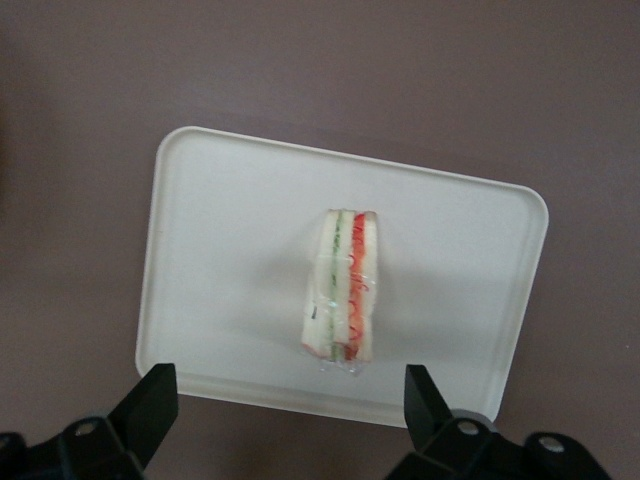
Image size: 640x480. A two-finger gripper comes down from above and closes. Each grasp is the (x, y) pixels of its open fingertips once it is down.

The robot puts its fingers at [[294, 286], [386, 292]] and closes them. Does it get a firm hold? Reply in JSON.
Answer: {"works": true}

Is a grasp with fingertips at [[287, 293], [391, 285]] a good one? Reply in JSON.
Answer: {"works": true}

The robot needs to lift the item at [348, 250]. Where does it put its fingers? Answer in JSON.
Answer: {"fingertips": [[296, 282], [384, 288]]}

